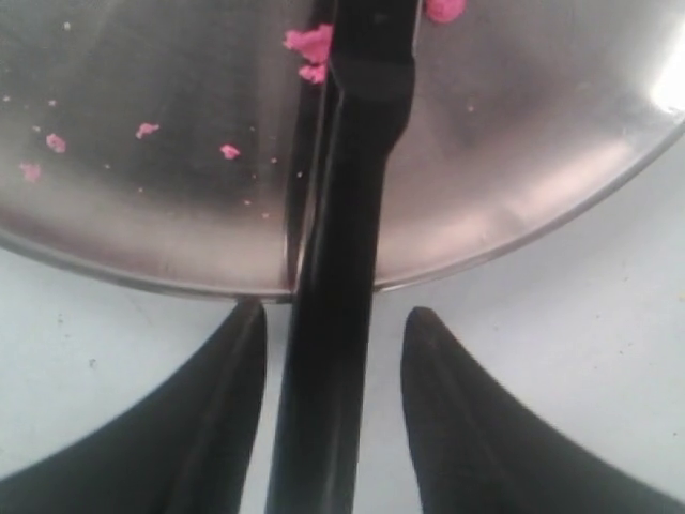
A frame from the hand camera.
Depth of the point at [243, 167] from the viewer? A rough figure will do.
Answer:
0.13 meters.
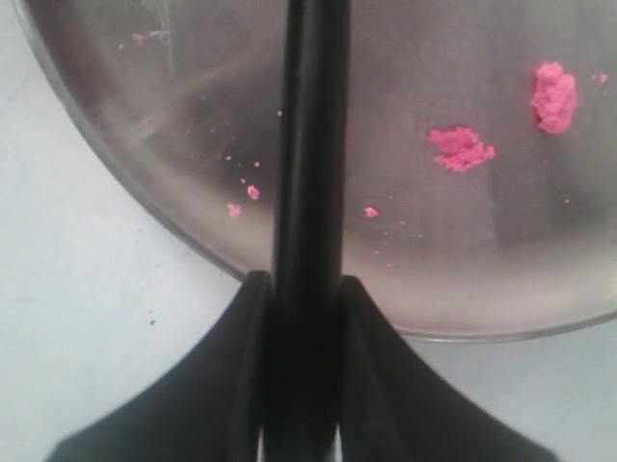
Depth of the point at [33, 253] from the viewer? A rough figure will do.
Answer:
0.15 meters.
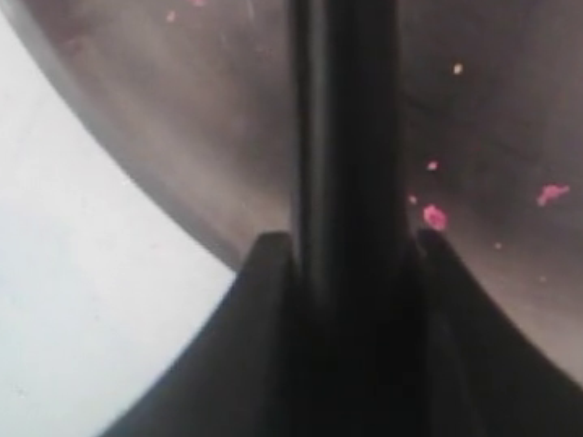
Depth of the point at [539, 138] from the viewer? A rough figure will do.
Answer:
0.12 meters.
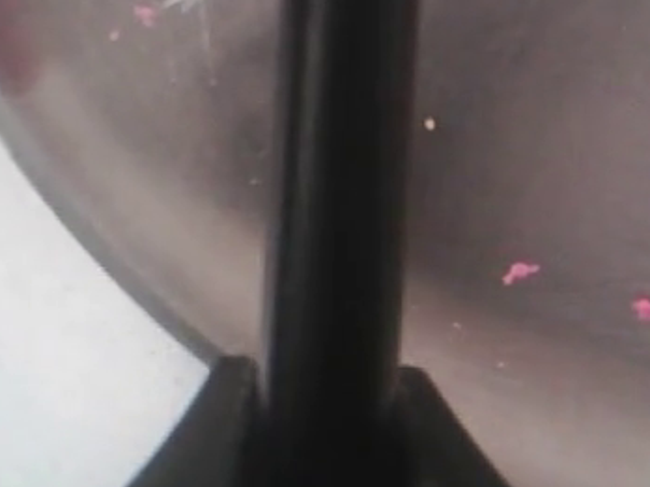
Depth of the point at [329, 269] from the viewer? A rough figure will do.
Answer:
0.10 meters.
